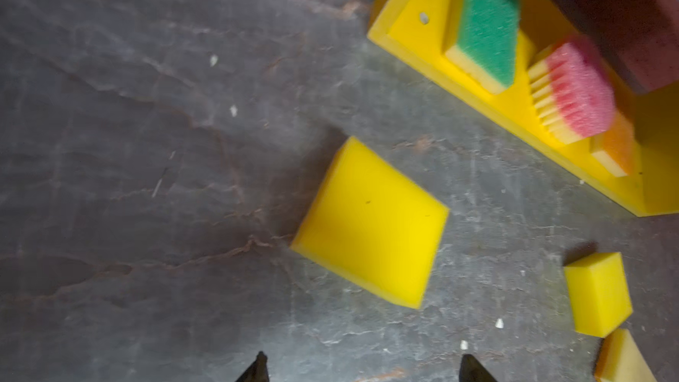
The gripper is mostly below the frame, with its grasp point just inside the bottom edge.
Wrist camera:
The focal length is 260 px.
How far does the hand need to go straight ahead to be even with the green sponge at (485, 17)? Measure in mm. Just the number. Answer: 218
What's the left-right and up-down distance between where the gripper is pointing and the green sponge at (485, 17)? Measure in mm. Just the number. Positive means left and up. Answer: -111, 138
From the wrist camera, does the yellow sponge at (623, 373) show up left or right of the gripper? Answer: right
How far forward, along the gripper's axis, is the yellow sponge at (623, 373) from the tips of the jaws? Measure in mm. Just the number. Answer: 126
How far sideways must you move the gripper to be aligned with the yellow block at (371, 230)? Measure in mm. Just the number. Count left as positive. Answer: -6
How far does the hand have to reach forward to get level with the yellow block at (371, 230)? Measure in mm. Just the number. Answer: 73
What is the vertical displacement of the yellow sponge at (623, 373) from the gripper axis in the gripper frame? Measure in mm. Just the number. Count up as positive. Answer: -187
